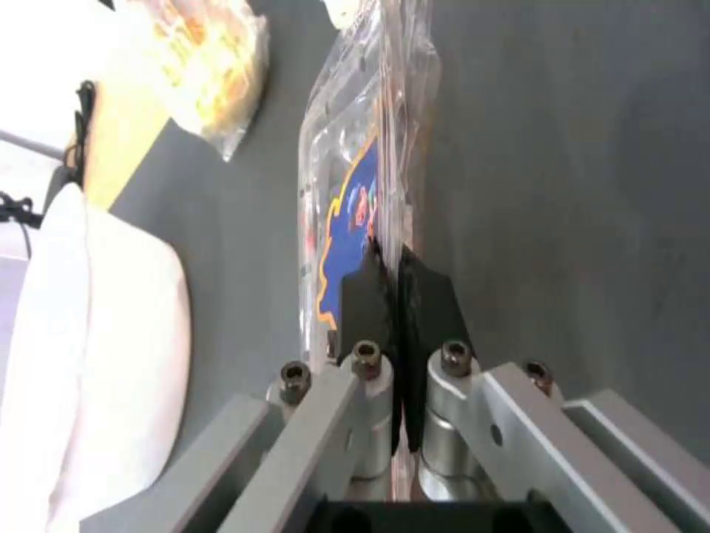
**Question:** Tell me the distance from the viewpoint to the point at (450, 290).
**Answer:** Maybe 11.5 cm.

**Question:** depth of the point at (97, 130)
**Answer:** 64.5 cm.

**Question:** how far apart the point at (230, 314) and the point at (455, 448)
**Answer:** Around 23.7 cm.

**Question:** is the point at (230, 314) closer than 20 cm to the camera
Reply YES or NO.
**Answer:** NO

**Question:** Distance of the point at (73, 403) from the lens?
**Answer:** The point at (73, 403) sits about 24.1 cm away.

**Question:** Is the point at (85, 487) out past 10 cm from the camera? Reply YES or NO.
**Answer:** YES

